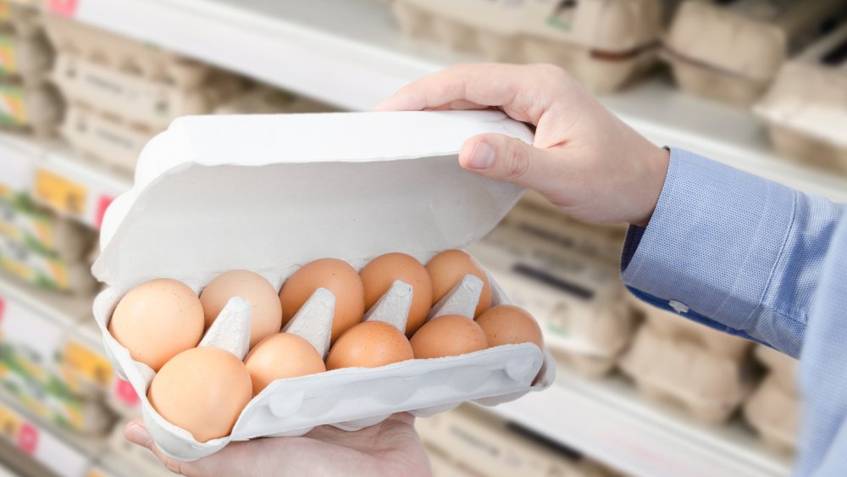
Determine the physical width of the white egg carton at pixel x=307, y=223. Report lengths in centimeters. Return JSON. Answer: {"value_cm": 23}
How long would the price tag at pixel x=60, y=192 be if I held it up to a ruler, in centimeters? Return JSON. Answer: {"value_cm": 6}
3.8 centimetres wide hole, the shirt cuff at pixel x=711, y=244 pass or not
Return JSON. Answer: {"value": false}
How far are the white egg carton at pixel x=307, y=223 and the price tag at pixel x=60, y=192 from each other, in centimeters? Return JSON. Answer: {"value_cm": 59}
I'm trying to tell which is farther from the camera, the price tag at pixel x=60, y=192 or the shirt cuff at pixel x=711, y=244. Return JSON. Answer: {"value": "price tag"}
